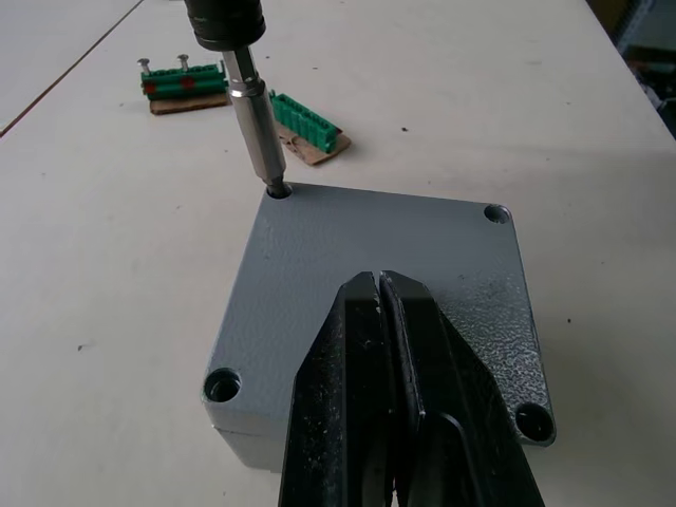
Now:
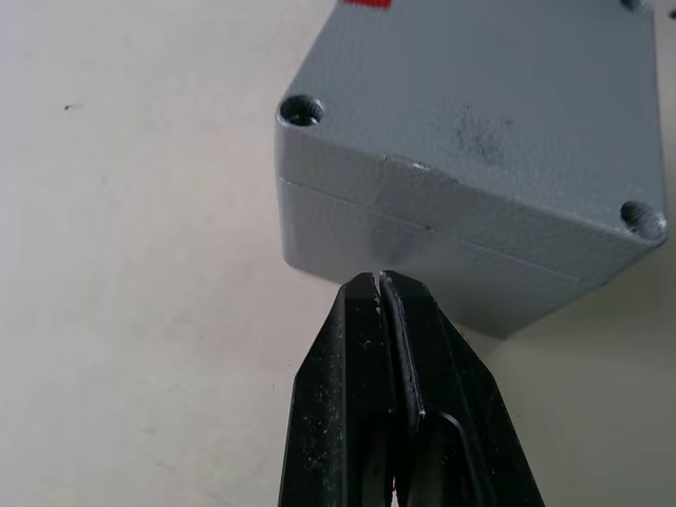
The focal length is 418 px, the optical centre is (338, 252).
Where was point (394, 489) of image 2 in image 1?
on the gripper
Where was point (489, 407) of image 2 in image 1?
on the gripper
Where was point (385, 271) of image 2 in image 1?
on the gripper
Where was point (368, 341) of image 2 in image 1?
on the gripper
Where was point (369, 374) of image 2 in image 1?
on the gripper
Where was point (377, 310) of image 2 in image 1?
on the gripper
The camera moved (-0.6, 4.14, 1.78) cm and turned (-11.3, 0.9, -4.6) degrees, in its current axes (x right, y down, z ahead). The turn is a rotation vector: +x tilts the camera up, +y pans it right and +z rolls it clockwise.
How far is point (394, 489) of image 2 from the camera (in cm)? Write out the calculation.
Same point in image 1: it moves with the camera, so can't triangulate
Depth by eye ~ 6.3 cm
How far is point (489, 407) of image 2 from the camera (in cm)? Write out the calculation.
Same point in image 1: it moves with the camera, so can't triangulate
Depth by eye ~ 6.0 cm
